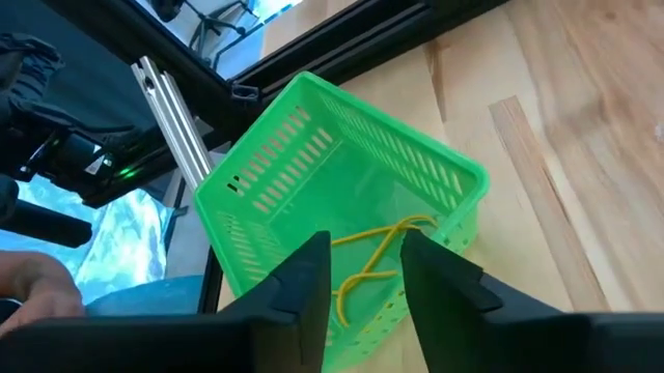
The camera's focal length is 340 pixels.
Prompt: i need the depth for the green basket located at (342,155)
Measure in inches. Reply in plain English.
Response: From the viewpoint of this photo, the green basket located at (342,155) is 9.6 inches away.

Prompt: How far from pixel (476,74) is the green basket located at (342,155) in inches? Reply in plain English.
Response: The distance of the green basket located at (342,155) from pixel (476,74) is about 4.1 inches.

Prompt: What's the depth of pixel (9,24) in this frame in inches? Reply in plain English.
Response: The distance from the camera to pixel (9,24) comes out to 61.6 inches.

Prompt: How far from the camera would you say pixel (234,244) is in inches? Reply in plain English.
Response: The distance from the camera to pixel (234,244) comes out to 7.6 inches.

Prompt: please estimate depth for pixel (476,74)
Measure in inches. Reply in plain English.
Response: Seen from the camera, pixel (476,74) lies at a depth of 8.6 inches.

